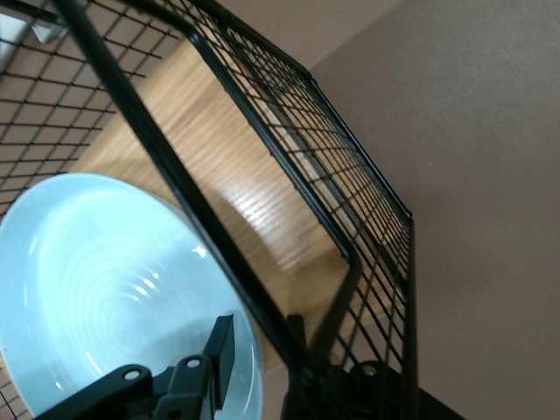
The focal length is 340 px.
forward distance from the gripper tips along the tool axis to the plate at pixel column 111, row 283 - 1in
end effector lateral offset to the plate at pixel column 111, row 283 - 3in to the left
